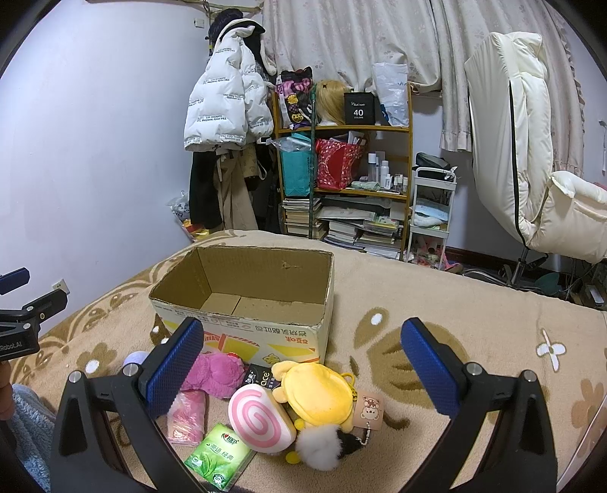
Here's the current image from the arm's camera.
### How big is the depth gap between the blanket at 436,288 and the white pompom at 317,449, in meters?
0.252 meters

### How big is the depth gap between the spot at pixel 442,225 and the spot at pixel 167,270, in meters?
0.393 meters

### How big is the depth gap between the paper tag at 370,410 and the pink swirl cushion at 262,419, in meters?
0.038 meters

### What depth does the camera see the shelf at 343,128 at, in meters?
0.984 meters

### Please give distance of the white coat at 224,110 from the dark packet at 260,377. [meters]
1.025 meters

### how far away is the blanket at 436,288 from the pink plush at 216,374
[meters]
0.425 meters

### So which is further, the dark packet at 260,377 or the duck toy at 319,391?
the dark packet

